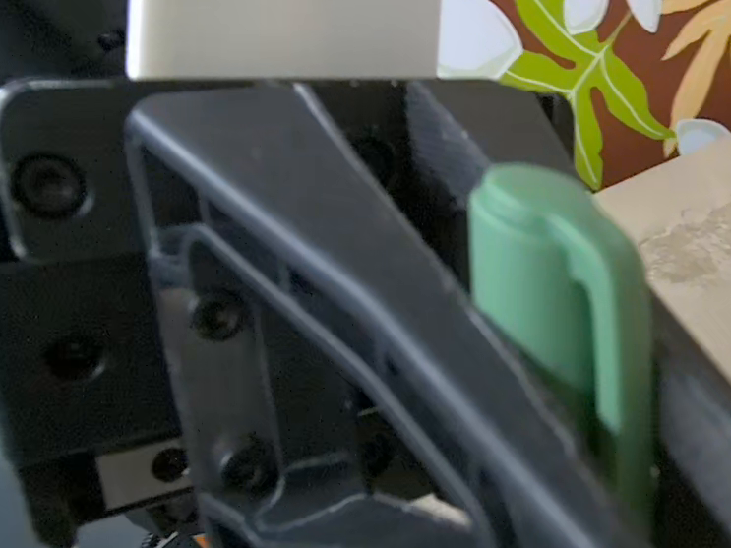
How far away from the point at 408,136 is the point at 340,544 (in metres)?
0.056

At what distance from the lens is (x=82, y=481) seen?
0.389 ft

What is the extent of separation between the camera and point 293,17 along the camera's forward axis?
114mm

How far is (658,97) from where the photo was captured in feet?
2.076

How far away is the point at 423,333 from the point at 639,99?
65.7 cm

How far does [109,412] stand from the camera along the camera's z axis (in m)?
0.110

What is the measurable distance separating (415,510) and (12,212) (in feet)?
0.194

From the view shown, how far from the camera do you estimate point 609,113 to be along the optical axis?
0.640 metres

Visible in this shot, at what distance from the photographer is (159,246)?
0.313 feet

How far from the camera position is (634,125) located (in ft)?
2.115

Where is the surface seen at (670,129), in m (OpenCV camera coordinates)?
(0.316, -0.143, 0.646)

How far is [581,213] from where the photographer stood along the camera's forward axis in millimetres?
58

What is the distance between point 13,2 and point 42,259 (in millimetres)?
90

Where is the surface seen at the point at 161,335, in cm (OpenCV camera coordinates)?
(-2.8, 0.9, 10.8)

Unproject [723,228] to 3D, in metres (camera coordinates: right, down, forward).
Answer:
(0.292, -0.037, 0.494)

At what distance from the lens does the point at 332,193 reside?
7.7cm

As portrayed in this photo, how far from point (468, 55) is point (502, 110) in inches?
21.43
